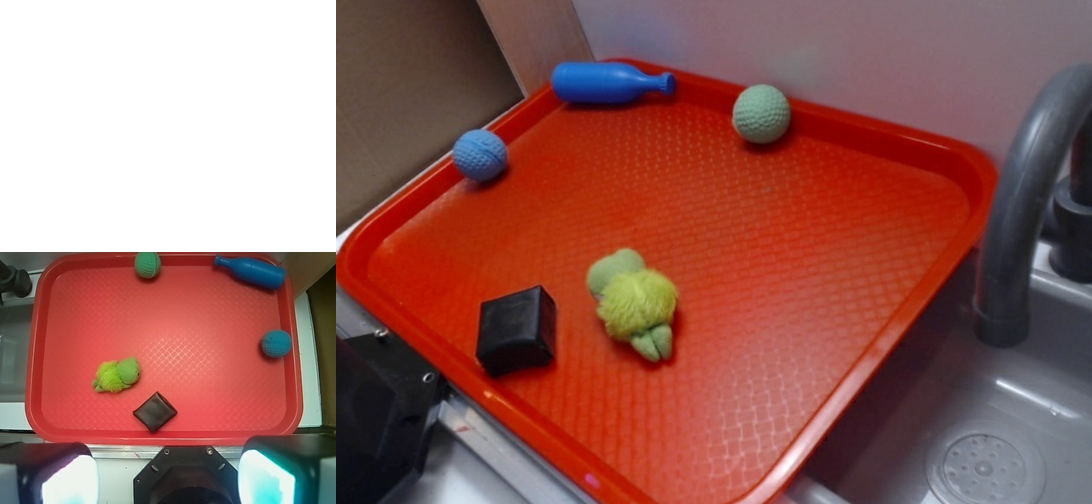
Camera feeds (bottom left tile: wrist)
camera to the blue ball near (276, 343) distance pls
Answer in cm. 26.8
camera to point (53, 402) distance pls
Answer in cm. 28.2
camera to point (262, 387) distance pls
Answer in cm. 29.4
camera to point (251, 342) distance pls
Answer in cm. 30.3
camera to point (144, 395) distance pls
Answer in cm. 28.7
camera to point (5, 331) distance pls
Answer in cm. 29.6
